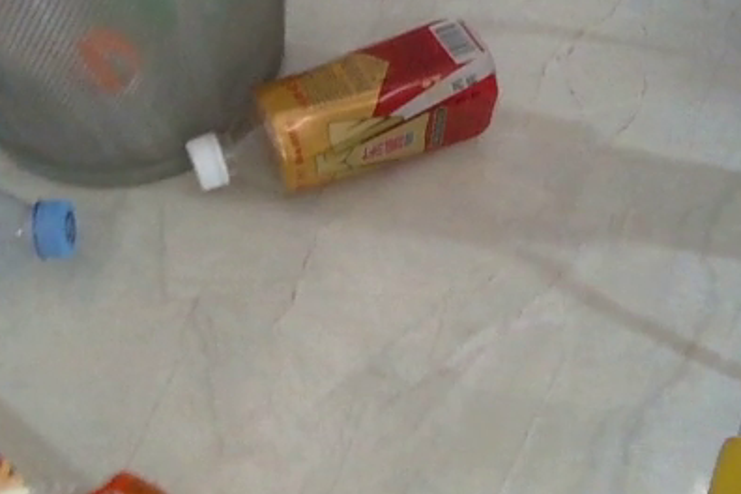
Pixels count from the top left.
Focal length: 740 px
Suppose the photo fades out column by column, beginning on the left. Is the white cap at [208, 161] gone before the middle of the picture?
yes
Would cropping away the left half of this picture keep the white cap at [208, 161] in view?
no
